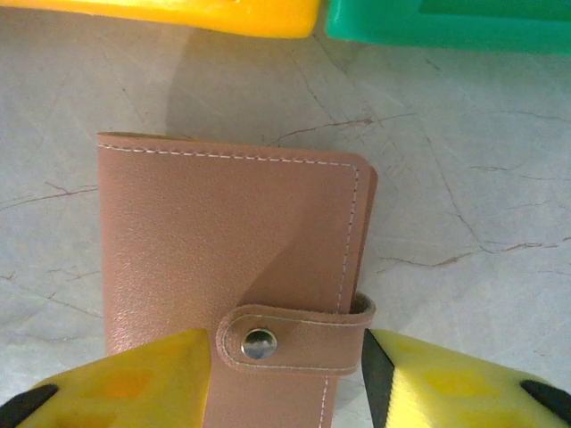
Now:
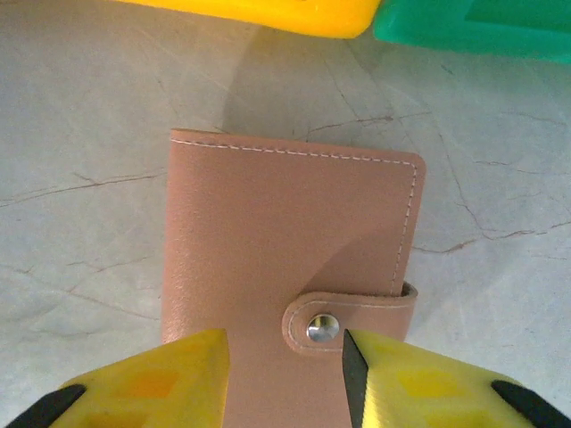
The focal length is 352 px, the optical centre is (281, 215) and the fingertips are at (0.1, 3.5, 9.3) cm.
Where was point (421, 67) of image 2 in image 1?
[404, 65]
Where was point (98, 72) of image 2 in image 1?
[63, 81]
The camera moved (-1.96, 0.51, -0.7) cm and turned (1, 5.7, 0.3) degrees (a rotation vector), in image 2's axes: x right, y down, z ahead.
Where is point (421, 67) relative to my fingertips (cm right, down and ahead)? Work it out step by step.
Match in image 1: (404, 65)
Lens distortion: small
Corrected for the turn = (404, 65) rotated by (-1, -5.7, -0.3) degrees = (364, 76)
Shift in x = 364 − 421 = -57 px
Pixels from centre = 364 − 281 = 83 px
Depth = (focal length × move right − pixels from centre × move ahead) ÷ shift = (352 × (-1.96) − 83 × (-0.7)) ÷ (-57) = (-689.92 − (-58.1)) ÷ (-57) = -631.82 ÷ (-57) = 11.1 cm
Right of the camera = (x − centre x) × depth ÷ focal length = (421 − 281) × 11.1 ÷ 352 = 4.4 cm
Down from the camera = (y − centre y) × depth ÷ focal length = (67 − 215) × 11.1 ÷ 352 = -4.7 cm
From the fingertips = (right, down, depth) − fingertips = (4.4, -4.7, 11.1) − (0.1, 3.5, 9.3) = (4.3, -8.2, 1.8) cm
Would the fingertips close on that exact spot? no
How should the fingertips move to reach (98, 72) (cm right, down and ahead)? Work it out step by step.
Match in image 1: (63, 81)
Lens distortion: small
Corrected for the turn = (63, 81) rotated by (-1, -5.7, -0.3) degrees = (12, 80)
Shift in x = 12 − 98 = -86 px
Pixels from centre = 12 − 281 = -269 px
Depth = (focal length × move right − pixels from centre × move ahead) ÷ shift = (352 × (-1.96) − (-269) × (-0.7)) ÷ (-86) = (-689.92 − 188.3) ÷ (-86) = -878.22 ÷ (-86) = 10.2 cm
Right of the camera = (x − centre x) × depth ÷ focal length = (98 − 281) × 10.2 ÷ 352 = -5.3 cm
Down from the camera = (y − centre y) × depth ÷ focal length = (72 − 215) × 10.2 ÷ 352 = -4.1 cm
From the fingertips = (right, down, depth) − fingertips = (-5.3, -4.1, 10.2) − (0.1, 3.5, 9.3) = (-5.4, -7.6, 0.9) cm
Would the fingertips close on that exact spot? no
